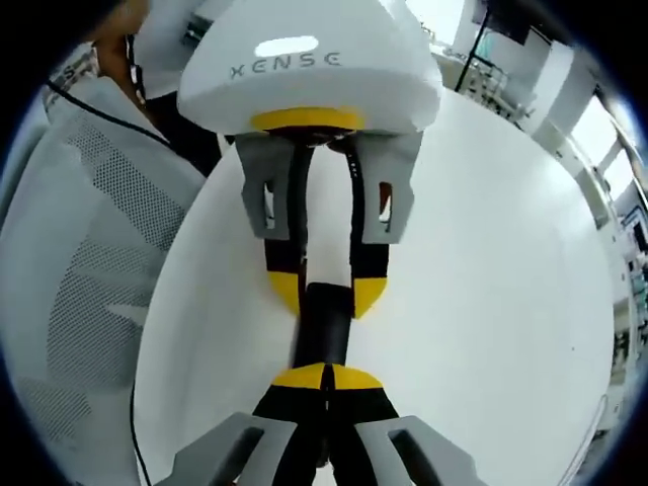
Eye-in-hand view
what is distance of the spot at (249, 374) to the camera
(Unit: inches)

5.9

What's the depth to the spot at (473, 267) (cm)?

19.2

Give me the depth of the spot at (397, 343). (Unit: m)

0.164

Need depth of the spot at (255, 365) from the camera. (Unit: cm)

15.3

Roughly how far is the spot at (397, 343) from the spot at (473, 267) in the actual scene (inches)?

4.7

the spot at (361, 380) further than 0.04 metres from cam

yes

